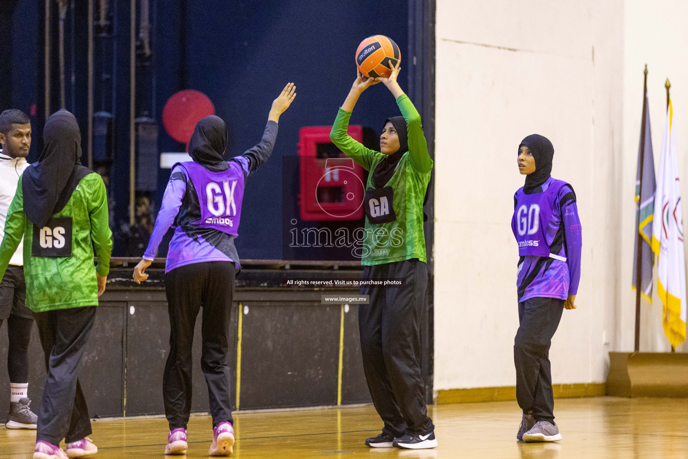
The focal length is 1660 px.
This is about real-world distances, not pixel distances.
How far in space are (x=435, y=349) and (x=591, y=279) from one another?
2.42m

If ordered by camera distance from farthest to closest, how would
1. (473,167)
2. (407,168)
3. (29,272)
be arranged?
(473,167) → (407,168) → (29,272)

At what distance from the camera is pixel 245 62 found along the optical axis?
16.8 m

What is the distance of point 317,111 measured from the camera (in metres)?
16.0

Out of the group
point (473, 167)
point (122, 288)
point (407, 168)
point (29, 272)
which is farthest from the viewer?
point (473, 167)

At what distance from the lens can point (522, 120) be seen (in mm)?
15234

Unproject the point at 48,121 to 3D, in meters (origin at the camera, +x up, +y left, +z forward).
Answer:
(0.49, 1.34, 7.55)

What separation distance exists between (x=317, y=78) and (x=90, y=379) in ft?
18.5

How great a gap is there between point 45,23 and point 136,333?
578 centimetres

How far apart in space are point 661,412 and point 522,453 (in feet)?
16.0

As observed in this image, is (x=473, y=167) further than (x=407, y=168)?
Yes

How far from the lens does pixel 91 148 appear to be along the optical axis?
16859 mm

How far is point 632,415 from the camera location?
12.5 m

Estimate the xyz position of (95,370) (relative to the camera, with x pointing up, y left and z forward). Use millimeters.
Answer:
(-963, 1701, 11359)

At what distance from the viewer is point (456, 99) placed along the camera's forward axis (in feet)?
47.8

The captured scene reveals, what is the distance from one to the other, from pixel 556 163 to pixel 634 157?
4.81 ft

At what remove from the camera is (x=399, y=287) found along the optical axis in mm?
8641

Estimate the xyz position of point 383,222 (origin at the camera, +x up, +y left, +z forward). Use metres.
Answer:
(0.04, -0.21, 9.00)

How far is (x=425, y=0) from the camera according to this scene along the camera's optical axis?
46.7 feet

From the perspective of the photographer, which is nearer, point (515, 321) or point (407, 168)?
point (407, 168)

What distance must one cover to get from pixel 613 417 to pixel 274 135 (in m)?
4.39

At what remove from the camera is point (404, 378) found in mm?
8516

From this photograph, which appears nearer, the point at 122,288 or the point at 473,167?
the point at 122,288
